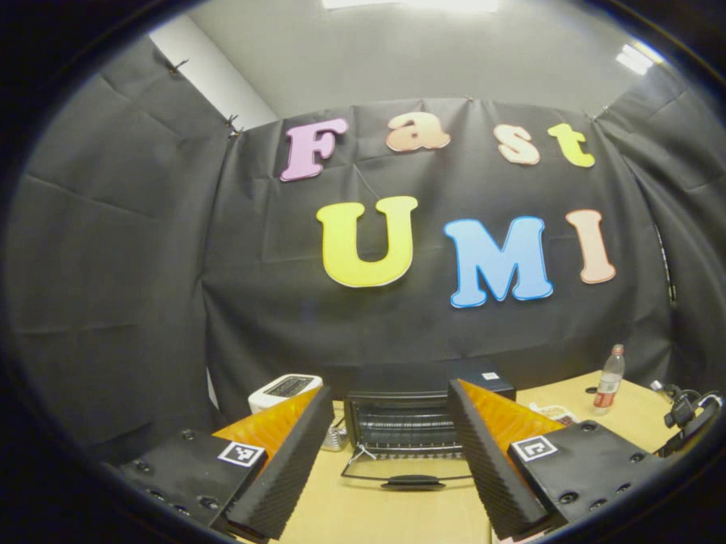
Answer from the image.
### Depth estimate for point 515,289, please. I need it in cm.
73.1

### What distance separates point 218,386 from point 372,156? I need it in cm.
126.8

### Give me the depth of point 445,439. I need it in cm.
44.4

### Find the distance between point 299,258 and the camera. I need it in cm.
90.0

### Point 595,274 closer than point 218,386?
yes

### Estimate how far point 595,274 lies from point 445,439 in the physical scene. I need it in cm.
81.4

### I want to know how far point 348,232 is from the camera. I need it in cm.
87.9

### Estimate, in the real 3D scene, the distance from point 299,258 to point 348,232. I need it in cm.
20.4

